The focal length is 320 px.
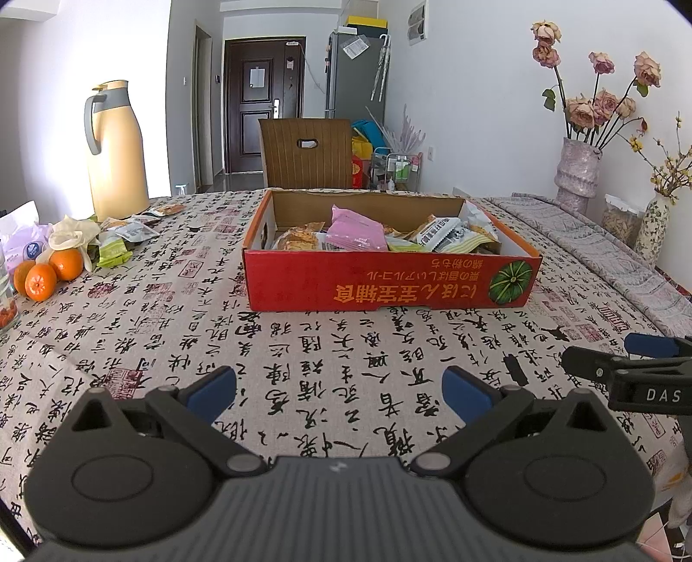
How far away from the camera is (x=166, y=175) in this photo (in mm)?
2408

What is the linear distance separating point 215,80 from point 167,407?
15.310 feet

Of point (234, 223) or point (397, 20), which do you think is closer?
point (234, 223)

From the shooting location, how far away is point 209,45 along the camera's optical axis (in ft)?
9.575

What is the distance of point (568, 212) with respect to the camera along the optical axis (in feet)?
2.296

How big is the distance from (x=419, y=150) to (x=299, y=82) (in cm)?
296.0

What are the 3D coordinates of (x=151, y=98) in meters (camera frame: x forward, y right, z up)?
(2.019, -1.586, 1.601)

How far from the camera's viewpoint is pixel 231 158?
4.283 m

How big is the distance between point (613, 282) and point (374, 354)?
1.560ft

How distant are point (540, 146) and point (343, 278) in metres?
1.108

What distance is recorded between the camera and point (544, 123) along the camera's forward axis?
35.40 inches

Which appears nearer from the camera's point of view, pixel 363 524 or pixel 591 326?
pixel 363 524

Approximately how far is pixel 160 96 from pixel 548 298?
292.8 cm

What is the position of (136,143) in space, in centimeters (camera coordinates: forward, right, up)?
(54.0, -43.8, 31.4)

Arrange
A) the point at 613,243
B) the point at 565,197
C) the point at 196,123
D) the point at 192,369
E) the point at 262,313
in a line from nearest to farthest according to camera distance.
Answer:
the point at 192,369 < the point at 262,313 < the point at 613,243 < the point at 565,197 < the point at 196,123

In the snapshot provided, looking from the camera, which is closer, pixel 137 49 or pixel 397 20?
pixel 137 49

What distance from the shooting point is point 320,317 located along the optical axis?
32.3cm

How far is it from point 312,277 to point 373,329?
0.077 meters

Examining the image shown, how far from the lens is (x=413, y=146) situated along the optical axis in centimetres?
221.9

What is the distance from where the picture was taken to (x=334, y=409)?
22.6 centimetres

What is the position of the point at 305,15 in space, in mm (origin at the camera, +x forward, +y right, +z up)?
(3337, -488, 3889)

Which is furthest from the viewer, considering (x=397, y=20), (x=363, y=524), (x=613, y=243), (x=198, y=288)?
(x=397, y=20)

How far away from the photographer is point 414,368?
26.6 centimetres
